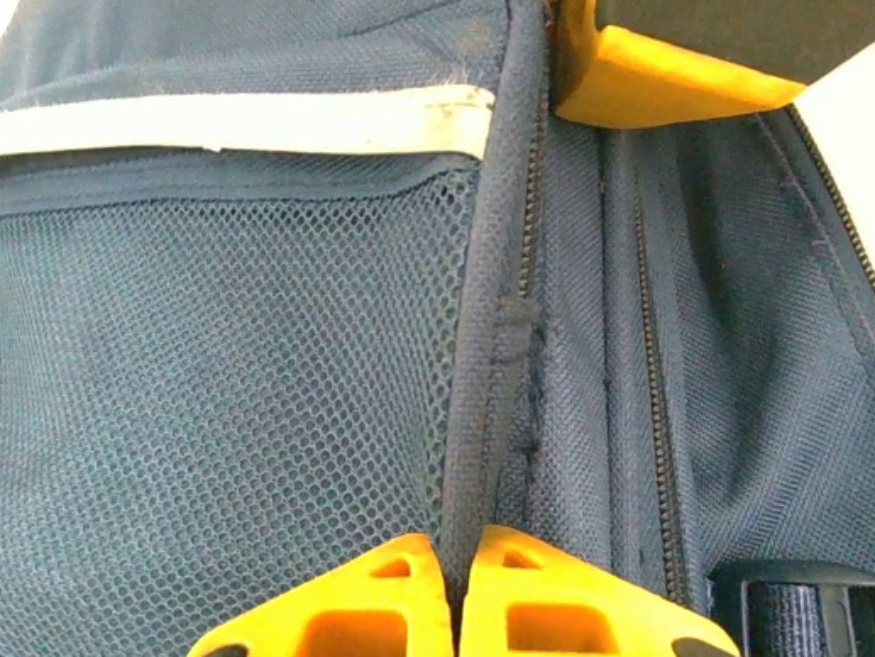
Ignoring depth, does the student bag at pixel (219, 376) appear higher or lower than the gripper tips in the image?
higher

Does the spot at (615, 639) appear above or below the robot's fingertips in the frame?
below

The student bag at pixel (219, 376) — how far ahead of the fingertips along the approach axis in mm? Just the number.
26

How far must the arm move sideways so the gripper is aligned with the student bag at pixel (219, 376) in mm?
40 left

